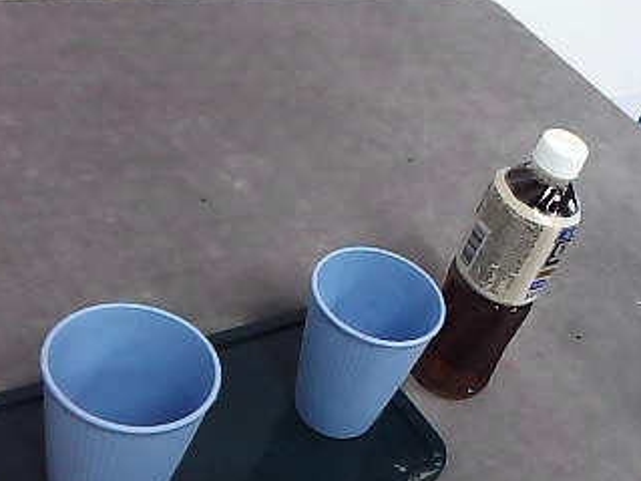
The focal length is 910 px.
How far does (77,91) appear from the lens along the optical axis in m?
0.820

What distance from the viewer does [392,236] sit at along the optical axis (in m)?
0.795

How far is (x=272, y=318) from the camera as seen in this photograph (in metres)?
0.670

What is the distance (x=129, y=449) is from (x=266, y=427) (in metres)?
0.162

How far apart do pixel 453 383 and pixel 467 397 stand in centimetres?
2.4

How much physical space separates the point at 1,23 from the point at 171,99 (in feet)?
0.518

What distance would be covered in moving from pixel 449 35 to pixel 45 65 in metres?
0.501

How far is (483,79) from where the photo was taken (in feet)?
3.526

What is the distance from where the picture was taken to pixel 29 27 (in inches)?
34.33

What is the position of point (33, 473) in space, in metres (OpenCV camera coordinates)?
(-0.160, 0.131, 0.527)

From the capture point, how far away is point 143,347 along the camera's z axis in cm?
49.9

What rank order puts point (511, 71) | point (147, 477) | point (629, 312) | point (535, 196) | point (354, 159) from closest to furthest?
1. point (147, 477)
2. point (535, 196)
3. point (629, 312)
4. point (354, 159)
5. point (511, 71)

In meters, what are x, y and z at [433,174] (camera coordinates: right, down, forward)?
(0.109, -0.065, 0.887)

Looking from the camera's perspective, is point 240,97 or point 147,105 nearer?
point 147,105

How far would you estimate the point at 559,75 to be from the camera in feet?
3.760

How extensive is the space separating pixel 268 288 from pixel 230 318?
0.155 ft

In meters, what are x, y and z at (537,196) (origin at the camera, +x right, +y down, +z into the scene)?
(0.129, -0.027, 0.536)

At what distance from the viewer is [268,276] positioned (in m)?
0.711

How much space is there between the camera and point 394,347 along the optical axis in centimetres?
52.9

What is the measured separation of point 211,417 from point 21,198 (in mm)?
232

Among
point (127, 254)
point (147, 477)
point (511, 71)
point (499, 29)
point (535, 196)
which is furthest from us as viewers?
point (499, 29)

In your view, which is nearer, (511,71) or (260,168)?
(260,168)

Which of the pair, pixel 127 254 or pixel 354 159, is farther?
pixel 354 159
